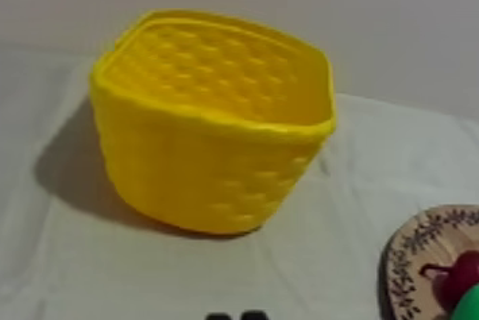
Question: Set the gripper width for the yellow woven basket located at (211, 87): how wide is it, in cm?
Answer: Approx. 17.2 cm

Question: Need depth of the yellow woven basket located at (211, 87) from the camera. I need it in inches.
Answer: Approx. 22.3 in

